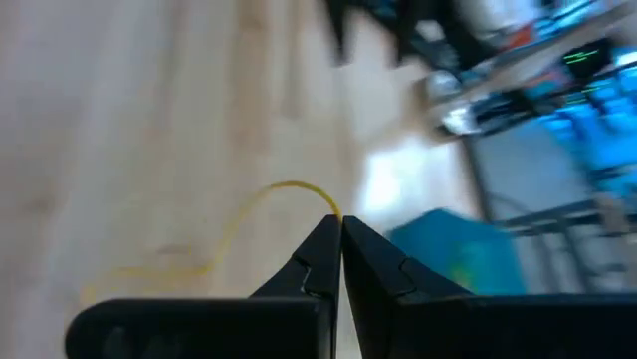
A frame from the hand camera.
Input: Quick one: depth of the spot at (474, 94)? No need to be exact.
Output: 55 cm
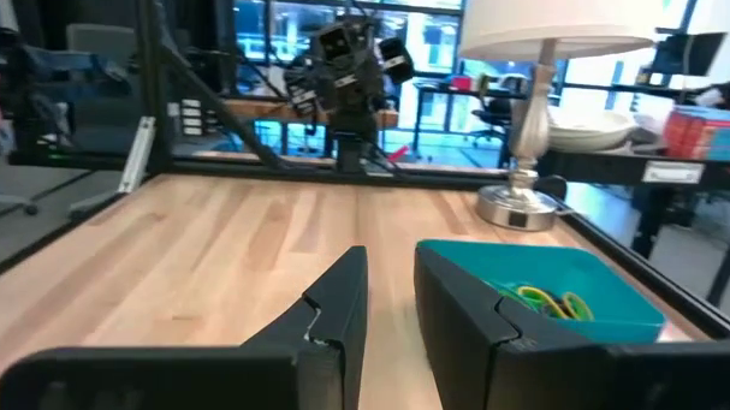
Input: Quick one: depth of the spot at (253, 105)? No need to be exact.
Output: 173 cm
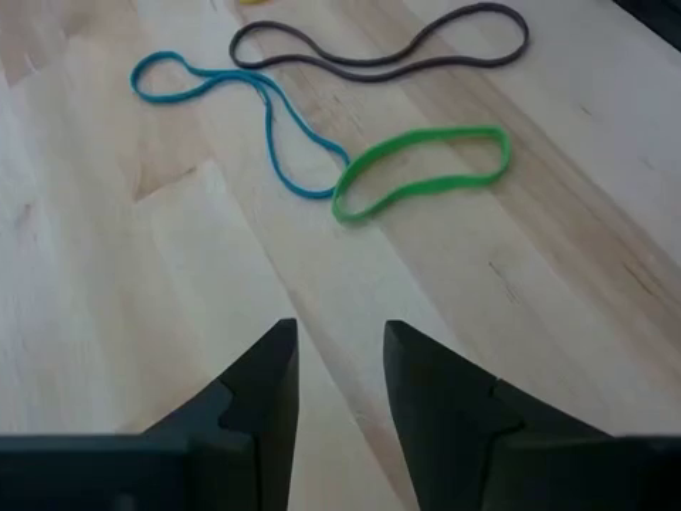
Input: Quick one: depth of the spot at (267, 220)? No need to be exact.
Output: 20 cm
